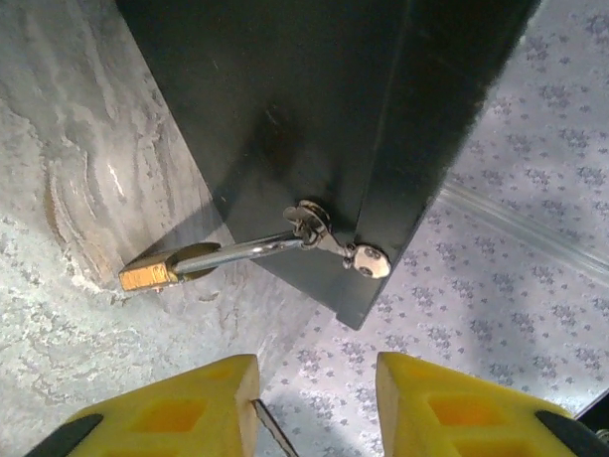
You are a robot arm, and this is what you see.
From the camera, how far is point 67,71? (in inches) 3.5
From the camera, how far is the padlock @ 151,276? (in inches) 5.3
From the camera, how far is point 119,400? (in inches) 2.7
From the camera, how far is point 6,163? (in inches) 3.5
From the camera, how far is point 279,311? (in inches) 17.1
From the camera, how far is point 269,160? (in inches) 4.5
